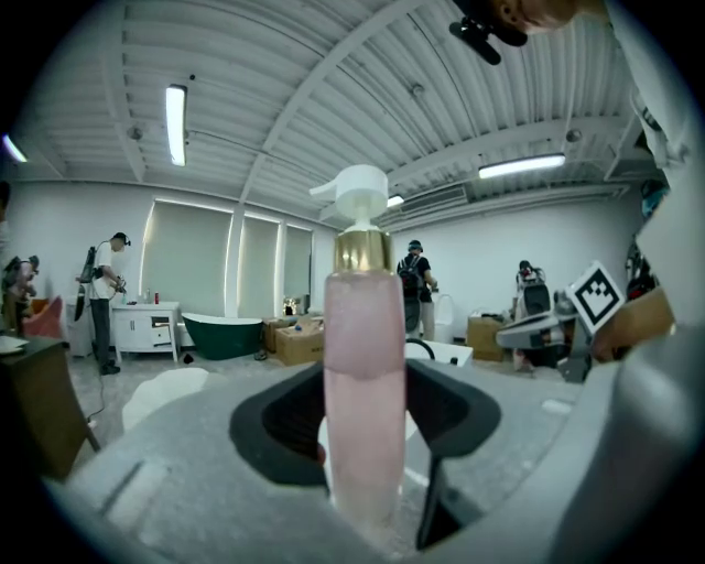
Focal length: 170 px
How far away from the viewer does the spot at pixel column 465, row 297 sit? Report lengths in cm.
About 310.0 centimetres from the camera.
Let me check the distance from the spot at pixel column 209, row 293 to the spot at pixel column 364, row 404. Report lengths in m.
Straight line: 3.557 metres.
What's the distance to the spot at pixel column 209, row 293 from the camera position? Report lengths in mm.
2415 millimetres from the camera.
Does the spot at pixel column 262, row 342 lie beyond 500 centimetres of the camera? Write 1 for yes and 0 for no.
0
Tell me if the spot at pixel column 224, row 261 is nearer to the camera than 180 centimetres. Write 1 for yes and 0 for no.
0
